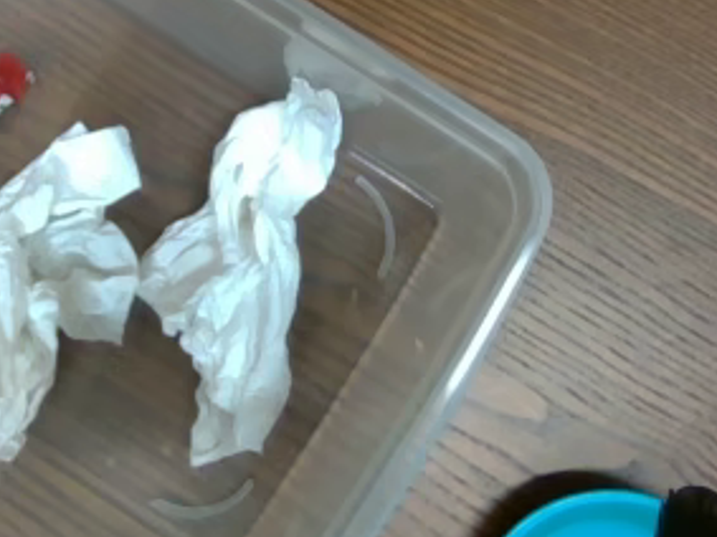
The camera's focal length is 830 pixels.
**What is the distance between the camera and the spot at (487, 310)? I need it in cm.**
Around 21.6 cm

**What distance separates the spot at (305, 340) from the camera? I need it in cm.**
Around 31.2 cm

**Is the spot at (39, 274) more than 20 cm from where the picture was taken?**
Yes

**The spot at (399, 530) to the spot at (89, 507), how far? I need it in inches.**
Around 4.6 in

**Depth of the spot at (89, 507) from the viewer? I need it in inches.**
Around 12.2 in

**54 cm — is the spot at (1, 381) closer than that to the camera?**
Yes

